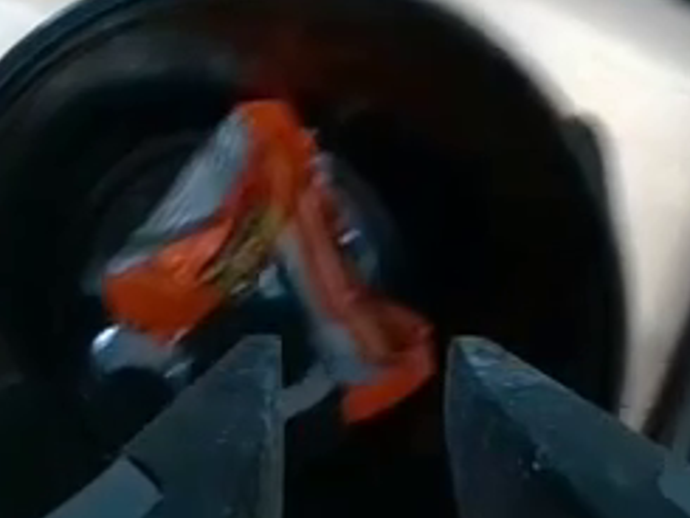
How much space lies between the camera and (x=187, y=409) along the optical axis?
84 mm

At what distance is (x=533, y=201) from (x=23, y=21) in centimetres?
16.8

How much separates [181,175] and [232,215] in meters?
0.020

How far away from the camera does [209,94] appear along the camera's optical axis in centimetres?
25.6

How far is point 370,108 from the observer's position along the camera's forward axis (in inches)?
9.76

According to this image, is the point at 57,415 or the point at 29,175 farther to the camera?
the point at 57,415

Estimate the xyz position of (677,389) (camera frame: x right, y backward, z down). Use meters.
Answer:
(0.109, -0.308, 0.043)

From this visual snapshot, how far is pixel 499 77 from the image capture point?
18.8 cm

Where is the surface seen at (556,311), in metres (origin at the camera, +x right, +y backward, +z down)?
(0.047, -0.209, 0.012)

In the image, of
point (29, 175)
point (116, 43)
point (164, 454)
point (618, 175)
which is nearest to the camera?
point (164, 454)

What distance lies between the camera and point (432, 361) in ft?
0.873

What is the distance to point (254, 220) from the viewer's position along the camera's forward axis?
260 millimetres

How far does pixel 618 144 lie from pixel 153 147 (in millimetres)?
154

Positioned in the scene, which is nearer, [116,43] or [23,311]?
[116,43]

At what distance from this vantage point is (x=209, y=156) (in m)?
0.259

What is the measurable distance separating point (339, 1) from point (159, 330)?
118 mm

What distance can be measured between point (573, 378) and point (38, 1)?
0.194 m

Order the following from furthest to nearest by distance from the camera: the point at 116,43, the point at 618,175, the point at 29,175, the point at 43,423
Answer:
the point at 618,175 > the point at 43,423 > the point at 29,175 > the point at 116,43

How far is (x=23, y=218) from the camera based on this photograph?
23.0 cm

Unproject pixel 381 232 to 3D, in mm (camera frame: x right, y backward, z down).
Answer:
(11, -288, -9)

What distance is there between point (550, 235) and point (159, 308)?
0.376ft

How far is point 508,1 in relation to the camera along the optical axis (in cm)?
30.3

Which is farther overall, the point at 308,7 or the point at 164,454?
the point at 308,7
